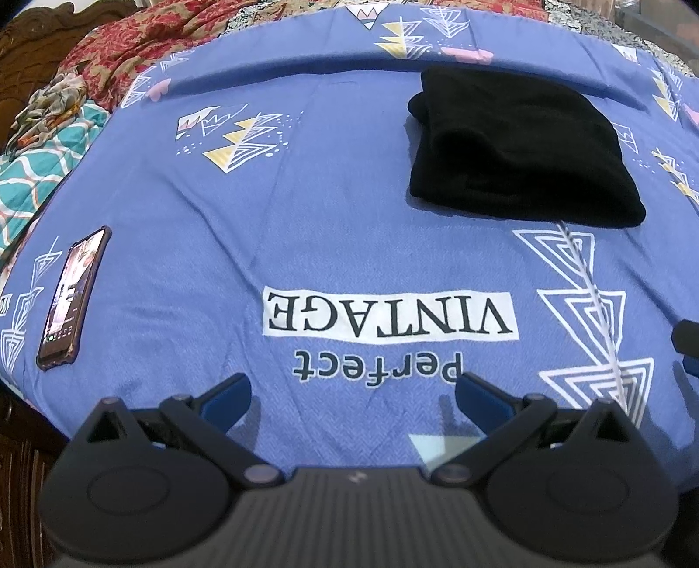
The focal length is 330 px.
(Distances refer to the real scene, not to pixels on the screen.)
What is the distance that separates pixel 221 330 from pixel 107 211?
26.2 centimetres

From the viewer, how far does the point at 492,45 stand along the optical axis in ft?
1.238

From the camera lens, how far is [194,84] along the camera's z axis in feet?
1.471

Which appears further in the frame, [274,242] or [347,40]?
[347,40]

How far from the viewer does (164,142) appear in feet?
1.192

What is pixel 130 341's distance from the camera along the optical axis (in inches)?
7.93

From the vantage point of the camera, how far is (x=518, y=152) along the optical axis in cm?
20.0

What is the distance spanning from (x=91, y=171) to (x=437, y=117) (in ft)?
1.708

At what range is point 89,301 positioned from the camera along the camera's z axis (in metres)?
0.228

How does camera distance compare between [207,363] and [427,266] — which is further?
[427,266]

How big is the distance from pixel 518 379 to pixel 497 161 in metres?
0.150

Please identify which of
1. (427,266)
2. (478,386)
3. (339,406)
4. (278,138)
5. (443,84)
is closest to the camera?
(478,386)

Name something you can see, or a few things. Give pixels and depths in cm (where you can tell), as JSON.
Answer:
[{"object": "phone", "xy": [72, 297]}, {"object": "blue printed bedsheet", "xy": [305, 209], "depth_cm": 25.4}]

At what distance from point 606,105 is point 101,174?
2.704ft

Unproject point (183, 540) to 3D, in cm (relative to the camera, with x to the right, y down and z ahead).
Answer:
(-3.0, 4.1, 3.9)

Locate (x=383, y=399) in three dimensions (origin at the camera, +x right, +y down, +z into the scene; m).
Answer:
(0.014, 0.053, 0.174)

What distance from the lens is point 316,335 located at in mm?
196

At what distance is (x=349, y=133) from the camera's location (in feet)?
1.038
